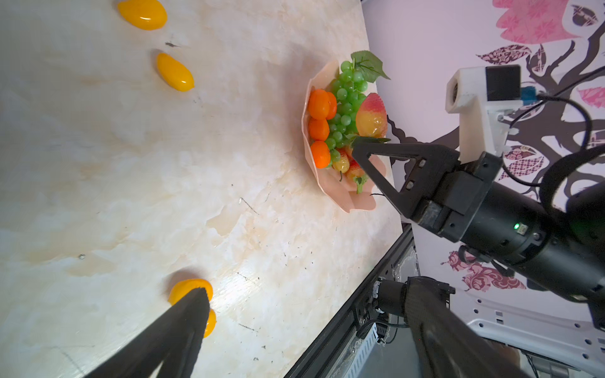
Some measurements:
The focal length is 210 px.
How far ahead of your fingertips is the fruit bowl seen at (339, 189), counting only the way the gripper faces?
1: 280 mm 2: 192 mm 3: 408 mm
1
The gripper must shift which way to line up with the fruit bowl seen at (339, 189), left or right?
1: left 2: right
2
